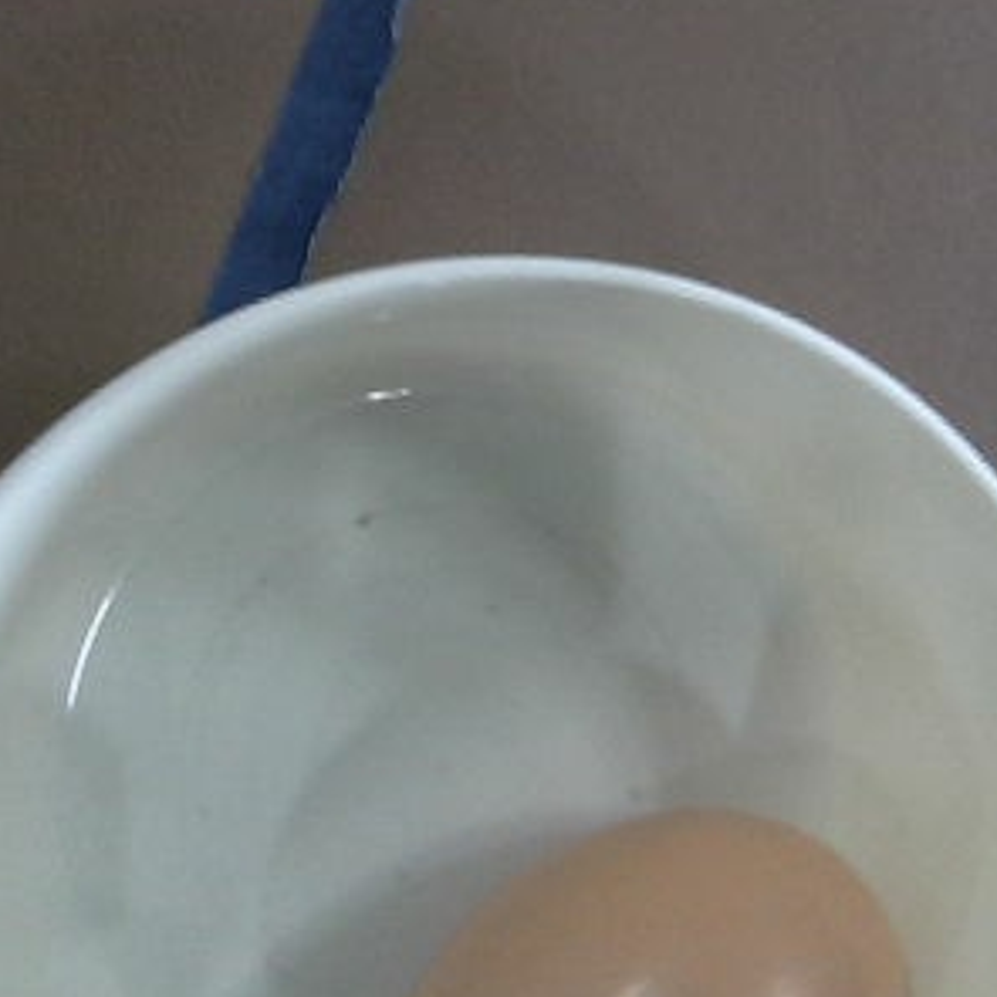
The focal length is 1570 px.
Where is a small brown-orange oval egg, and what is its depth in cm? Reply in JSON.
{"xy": [657, 954], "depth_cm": 17.0}
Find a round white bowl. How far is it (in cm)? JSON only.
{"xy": [52, 589], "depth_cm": 17.1}
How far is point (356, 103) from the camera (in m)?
0.183
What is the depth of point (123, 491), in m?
0.171
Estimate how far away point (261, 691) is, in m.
0.177
